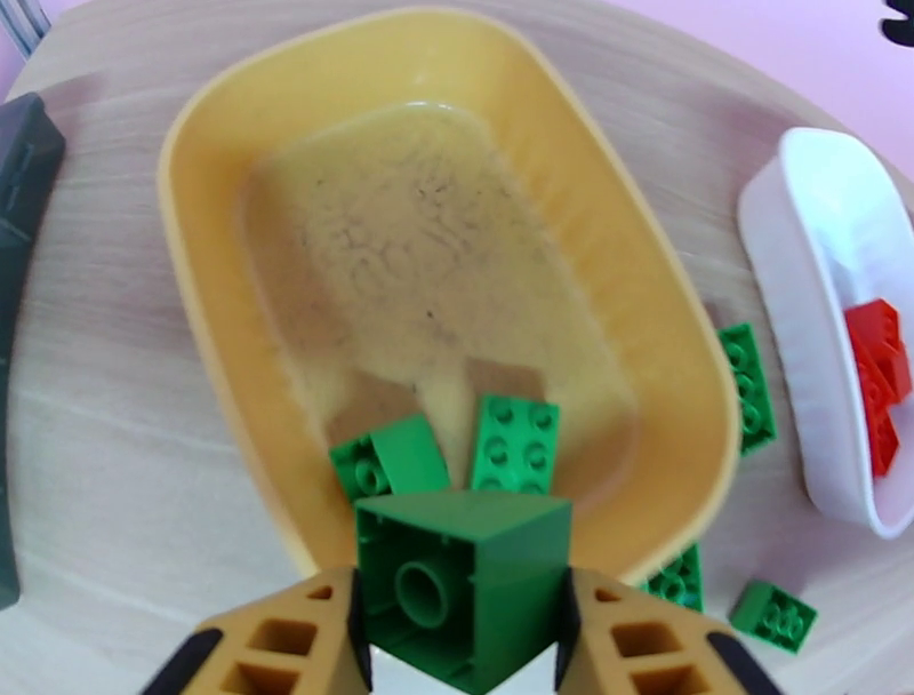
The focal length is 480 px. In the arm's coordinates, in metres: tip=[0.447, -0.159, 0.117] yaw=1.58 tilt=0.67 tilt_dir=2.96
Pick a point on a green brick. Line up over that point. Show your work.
Green brick: at (458, 560)
Where the gripper would land: (472, 593)
Gap right in the picture ≈ -0.005 m
Gap up in the picture ≈ 0.011 m
Picture right, in the arm's axes = (cos(yaw), sin(yaw)) = (cos(1.58), sin(1.58)) = (-0.009, 1.000)
Picture up, in the arm's axes = (-sin(yaw), cos(yaw)) = (-1.000, -0.009)
Move = gap right × picture right + gap up × picture up = -0.005 × (-0.009, 1.000) + 0.011 × (-1.000, -0.009) = (-0.011, -0.005) m
Goal = tip + move = (0.447, -0.159) + (-0.011, -0.005) = (0.436, -0.164) m
Distance to move = √((-0.011)² + (-0.005)²) = 0.012 m
Lined up before moving (within 0.02 m)? 0.012 < 0.02, so yes
